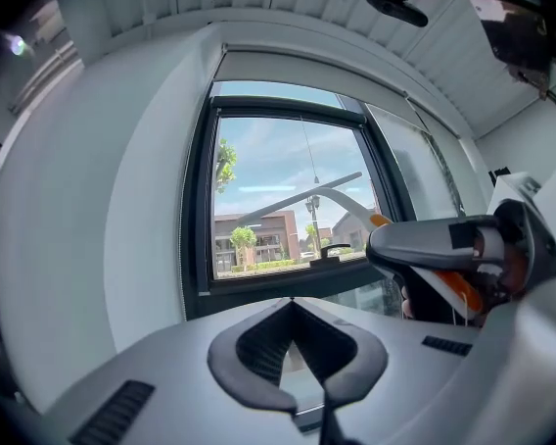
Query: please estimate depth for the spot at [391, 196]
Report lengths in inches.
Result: 22.8 in.
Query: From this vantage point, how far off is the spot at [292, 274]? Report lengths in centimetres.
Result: 45.3 cm.
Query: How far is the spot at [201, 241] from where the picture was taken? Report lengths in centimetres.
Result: 41.4 cm.
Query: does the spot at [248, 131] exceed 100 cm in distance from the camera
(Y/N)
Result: N.
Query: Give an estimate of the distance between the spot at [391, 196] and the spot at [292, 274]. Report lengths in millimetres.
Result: 581 mm.
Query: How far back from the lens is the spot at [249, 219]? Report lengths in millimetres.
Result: 532 mm.
